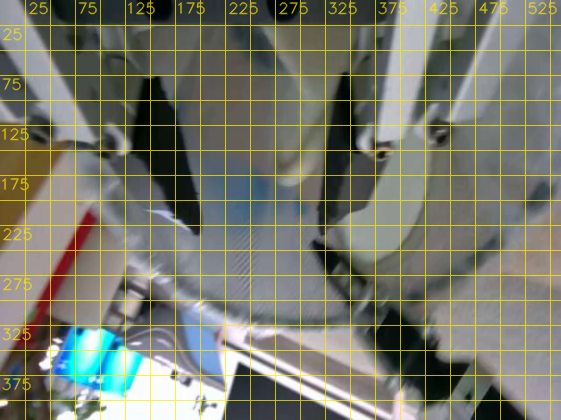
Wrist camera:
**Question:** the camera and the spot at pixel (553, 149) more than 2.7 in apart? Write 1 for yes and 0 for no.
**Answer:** 1

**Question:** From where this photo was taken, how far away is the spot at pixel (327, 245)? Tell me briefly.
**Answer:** It's about 10.4 in away.

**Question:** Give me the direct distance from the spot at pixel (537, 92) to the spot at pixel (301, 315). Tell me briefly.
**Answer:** Roughly 7.8 in.

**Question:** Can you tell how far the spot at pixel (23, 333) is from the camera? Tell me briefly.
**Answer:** Its depth is about 36.8 in.

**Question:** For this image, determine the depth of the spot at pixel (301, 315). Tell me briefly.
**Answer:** The camera is 9.9 in from the spot at pixel (301, 315).

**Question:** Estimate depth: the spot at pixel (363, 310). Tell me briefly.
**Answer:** The depth is 9.5 in.

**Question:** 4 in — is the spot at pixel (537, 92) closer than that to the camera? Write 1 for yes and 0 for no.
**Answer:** 0

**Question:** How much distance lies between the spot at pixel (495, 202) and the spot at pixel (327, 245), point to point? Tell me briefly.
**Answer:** My estimate is 5.1 in.

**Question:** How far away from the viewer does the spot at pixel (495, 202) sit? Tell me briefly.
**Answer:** Roughly 7.6 in.

